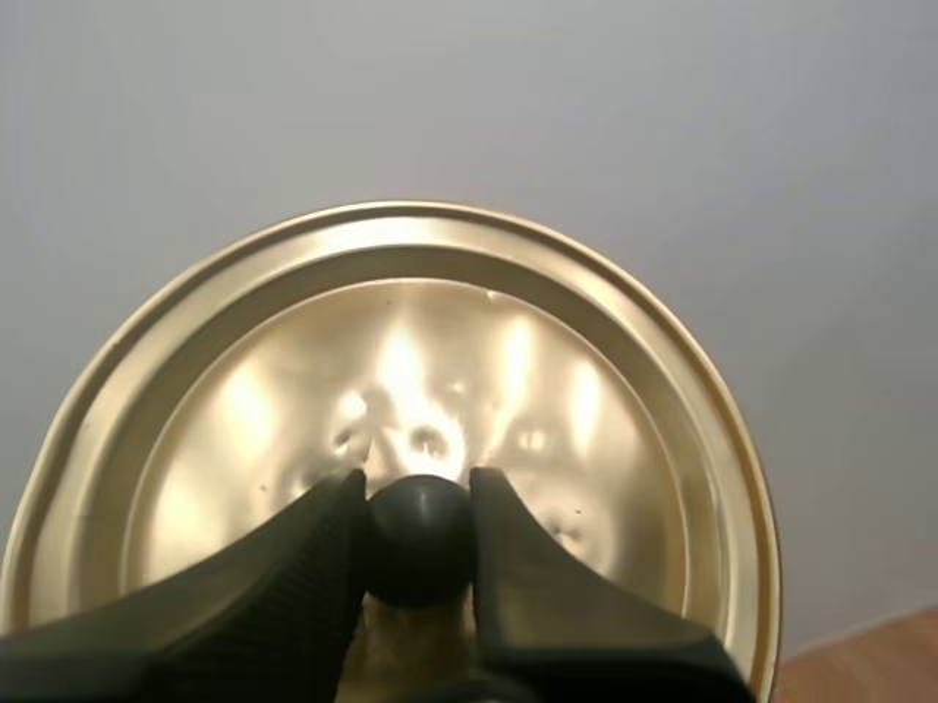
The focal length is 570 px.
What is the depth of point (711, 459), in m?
0.144
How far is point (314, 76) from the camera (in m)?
0.335
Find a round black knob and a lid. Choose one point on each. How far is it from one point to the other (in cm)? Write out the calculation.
Round black knob: at (418, 538), depth ≈ 11.5 cm
Lid: at (392, 340), depth ≈ 15.9 cm
Difference across the image ≈ 4.3 cm
Depth difference = 15.9 - 11.5 = 4.4 cm
Distance = sqrt(difference across the image^2 + depth difference^2) = sqrt(4.3^2 + 4.4^2) = 6.2 cm
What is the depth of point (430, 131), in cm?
34.5
